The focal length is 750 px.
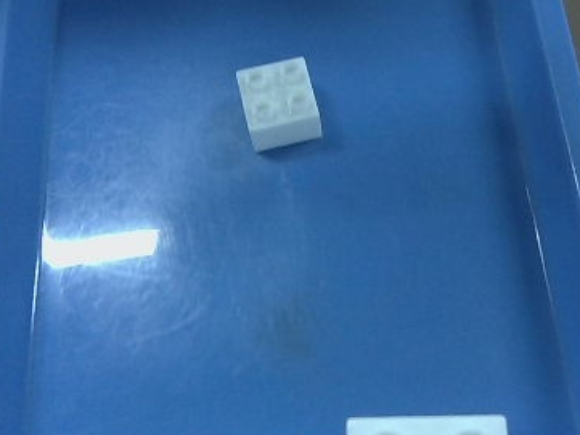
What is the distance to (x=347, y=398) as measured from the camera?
0.30 metres

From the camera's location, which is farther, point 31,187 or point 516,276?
point 31,187

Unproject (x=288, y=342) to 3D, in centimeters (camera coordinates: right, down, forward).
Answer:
(0.0, 5.2, 31.0)

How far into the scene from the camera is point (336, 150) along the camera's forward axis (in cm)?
34.4

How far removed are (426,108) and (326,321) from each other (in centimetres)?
11.3

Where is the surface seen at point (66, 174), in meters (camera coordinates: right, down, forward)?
(-0.101, -0.020, 0.352)

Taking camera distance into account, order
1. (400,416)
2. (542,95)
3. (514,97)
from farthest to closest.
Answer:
1. (514,97)
2. (542,95)
3. (400,416)

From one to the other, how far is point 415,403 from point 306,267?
0.07 metres

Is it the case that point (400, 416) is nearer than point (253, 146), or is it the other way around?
point (400, 416)

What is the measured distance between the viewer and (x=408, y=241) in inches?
12.69

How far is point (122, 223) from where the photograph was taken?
0.34 metres

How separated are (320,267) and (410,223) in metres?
0.04

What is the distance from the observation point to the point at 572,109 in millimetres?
303

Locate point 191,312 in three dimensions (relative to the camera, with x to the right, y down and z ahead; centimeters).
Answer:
(-4.1, 4.0, 32.0)

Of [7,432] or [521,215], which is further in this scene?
[521,215]

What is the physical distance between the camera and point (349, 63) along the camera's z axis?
361 mm

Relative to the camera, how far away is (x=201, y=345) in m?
0.31

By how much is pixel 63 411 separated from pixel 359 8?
0.754ft

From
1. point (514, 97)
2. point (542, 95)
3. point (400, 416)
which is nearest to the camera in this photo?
point (400, 416)

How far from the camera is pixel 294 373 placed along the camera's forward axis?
1.001ft

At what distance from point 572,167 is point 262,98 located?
13.7 centimetres

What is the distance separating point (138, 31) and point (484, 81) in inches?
6.76

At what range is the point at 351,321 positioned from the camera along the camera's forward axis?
0.31 meters
